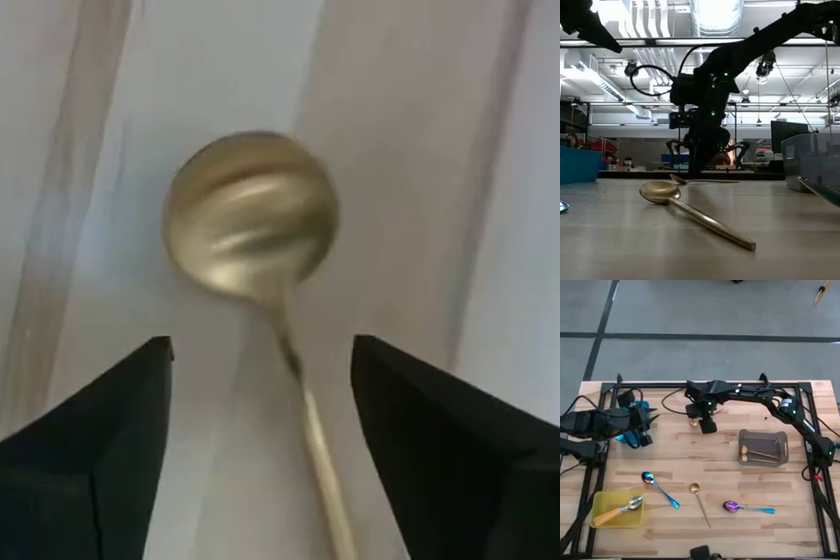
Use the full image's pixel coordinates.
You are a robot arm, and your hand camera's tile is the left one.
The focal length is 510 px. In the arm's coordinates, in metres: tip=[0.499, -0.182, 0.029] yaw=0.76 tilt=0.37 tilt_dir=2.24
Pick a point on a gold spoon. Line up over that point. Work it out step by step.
Gold spoon: at (252, 218)
Where the gripper would land: (264, 348)
Offset right in the picture ≈ -0.005 m
Offset up in the picture ≈ 0.031 m
Picture right, in the arm's axes = (cos(yaw), sin(yaw)) = (cos(0.76), sin(0.76)) = (0.725, 0.689)
Picture up, in the arm's axes = (-sin(yaw), cos(yaw)) = (-0.689, 0.725)
Move = offset right × picture right + offset up × picture up = -0.005 × (0.725, 0.689) + 0.031 × (-0.689, 0.725) = (-0.025, 0.019) m
Target = tip + move = (0.499, -0.182) + (-0.025, 0.019) = (0.474, -0.163) m
Length of the move = √((-0.025)² + 0.019²) = 0.031 m
Lined up to begin with (within 0.02 m)? 0.031 ≥ 0.02, so no
